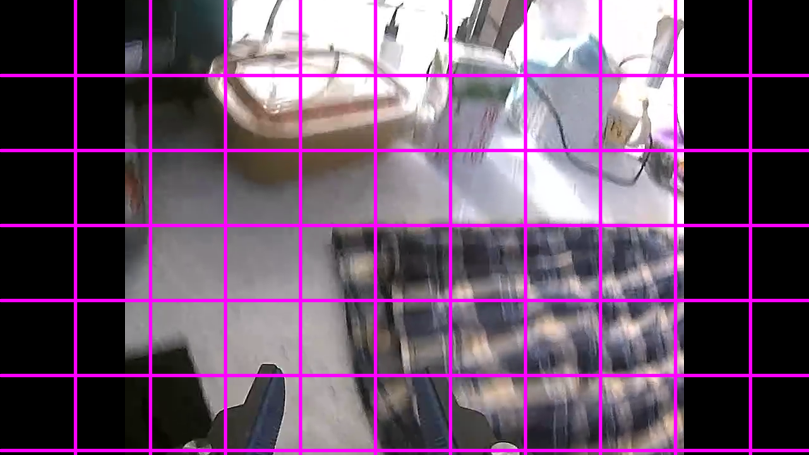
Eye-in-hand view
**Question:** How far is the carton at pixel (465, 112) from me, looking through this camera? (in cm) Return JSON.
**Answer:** {"answer_cm": 33.1}

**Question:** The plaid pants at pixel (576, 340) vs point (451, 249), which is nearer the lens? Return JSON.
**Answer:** {"answer": "plaid pants at pixel (576, 340)"}

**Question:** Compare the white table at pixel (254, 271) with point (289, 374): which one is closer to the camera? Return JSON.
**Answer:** {"answer": "point (289, 374)"}

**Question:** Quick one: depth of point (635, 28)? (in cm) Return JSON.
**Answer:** {"answer_cm": 170.4}

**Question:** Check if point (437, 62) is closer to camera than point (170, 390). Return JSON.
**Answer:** {"answer": false}

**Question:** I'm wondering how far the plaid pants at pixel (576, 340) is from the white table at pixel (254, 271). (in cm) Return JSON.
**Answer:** {"answer_cm": 20.6}

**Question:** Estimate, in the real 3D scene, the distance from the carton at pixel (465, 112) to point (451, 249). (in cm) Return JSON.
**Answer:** {"answer_cm": 14.1}

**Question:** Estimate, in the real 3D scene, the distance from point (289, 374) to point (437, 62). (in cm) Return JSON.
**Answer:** {"answer_cm": 26.7}

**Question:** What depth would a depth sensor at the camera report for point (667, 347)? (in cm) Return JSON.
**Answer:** {"answer_cm": 23.4}

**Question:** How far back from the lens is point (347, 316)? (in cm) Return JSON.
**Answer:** {"answer_cm": 21.1}

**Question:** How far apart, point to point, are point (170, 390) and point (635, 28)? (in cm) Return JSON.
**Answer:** {"answer_cm": 245.4}

